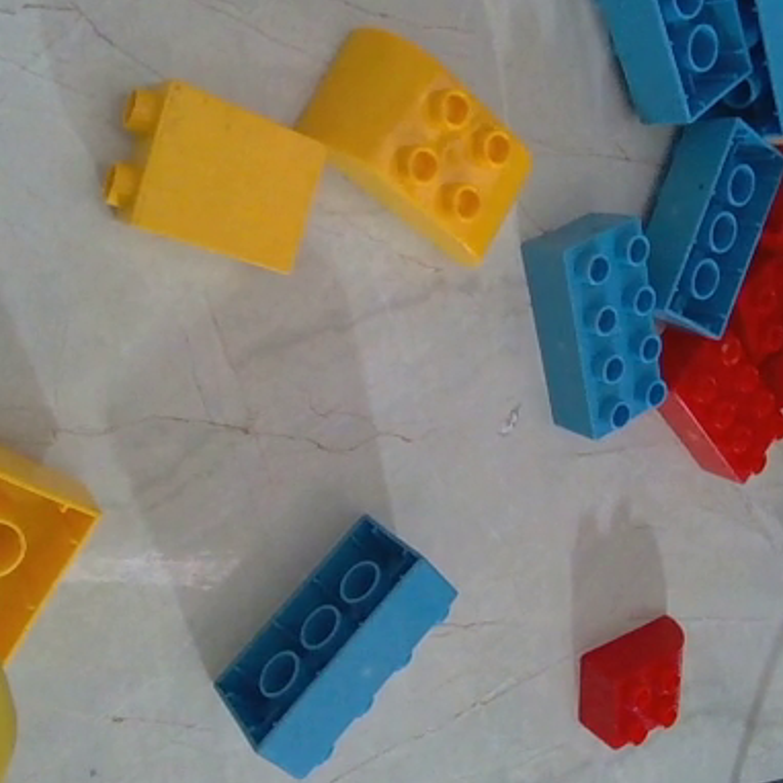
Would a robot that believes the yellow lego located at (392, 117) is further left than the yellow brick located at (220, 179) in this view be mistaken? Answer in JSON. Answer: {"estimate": "yes"}
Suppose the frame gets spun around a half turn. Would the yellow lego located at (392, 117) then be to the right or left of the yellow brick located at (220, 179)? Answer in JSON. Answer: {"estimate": "left"}
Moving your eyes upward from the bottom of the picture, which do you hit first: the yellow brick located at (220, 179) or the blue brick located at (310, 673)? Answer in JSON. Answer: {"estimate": "the blue brick"}
